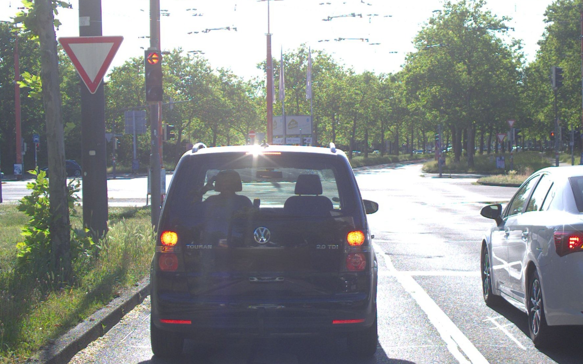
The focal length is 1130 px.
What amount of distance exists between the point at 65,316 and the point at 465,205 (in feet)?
93.4

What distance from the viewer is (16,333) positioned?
861 centimetres

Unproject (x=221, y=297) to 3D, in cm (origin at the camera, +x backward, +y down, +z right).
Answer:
(-793, 80, -49)

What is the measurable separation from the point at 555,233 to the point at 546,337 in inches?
35.3

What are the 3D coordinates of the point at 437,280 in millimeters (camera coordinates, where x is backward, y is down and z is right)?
(-14206, 1241, 1833)

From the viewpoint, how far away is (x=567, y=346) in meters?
8.80

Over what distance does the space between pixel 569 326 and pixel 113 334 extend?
384 centimetres

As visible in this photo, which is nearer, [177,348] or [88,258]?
[177,348]

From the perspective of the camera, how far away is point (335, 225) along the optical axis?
26.5ft

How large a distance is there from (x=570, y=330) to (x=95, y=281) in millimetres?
5692

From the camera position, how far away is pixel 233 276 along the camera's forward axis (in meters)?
7.97

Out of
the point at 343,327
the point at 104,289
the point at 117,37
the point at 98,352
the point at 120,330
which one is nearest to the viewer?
the point at 343,327

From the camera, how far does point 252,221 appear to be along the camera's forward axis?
9.77 m

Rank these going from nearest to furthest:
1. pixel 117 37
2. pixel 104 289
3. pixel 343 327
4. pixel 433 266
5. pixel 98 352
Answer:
pixel 343 327 → pixel 98 352 → pixel 104 289 → pixel 117 37 → pixel 433 266

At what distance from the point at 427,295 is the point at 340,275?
497cm

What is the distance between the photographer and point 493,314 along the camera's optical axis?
11.1 m

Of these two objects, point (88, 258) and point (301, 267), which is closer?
point (301, 267)

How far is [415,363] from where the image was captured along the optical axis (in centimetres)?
863

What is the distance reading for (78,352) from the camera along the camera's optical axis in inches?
333

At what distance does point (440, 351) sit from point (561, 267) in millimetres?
1198

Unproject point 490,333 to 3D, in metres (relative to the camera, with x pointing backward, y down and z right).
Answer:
(-9.93, 1.32, 1.75)

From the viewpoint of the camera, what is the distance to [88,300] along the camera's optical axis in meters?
10.6
